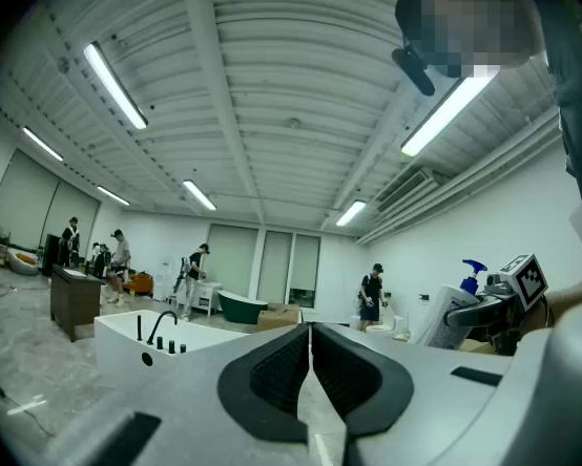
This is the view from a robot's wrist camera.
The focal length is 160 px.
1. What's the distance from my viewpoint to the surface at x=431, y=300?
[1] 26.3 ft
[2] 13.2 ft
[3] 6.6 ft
3
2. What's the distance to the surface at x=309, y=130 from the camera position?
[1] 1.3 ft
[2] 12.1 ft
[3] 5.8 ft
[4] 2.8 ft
3
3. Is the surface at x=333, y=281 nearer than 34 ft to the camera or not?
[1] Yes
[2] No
1
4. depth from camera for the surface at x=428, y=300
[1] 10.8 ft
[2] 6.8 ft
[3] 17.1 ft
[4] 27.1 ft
2
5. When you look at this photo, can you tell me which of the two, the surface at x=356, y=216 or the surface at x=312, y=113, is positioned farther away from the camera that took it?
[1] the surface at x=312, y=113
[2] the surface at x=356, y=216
2
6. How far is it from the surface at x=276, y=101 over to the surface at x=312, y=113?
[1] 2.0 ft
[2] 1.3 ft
2
